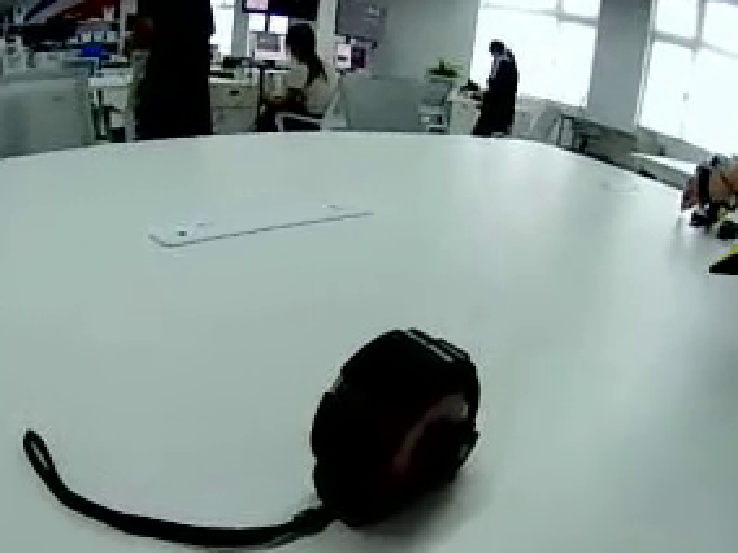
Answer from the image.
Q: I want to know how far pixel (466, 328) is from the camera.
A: about 466 mm
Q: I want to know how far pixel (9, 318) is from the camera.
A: about 366 mm
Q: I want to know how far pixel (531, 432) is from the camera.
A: about 338 mm
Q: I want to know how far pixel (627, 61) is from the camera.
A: about 5329 mm
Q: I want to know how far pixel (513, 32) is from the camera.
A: about 6274 mm
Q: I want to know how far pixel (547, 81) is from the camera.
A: about 6096 mm
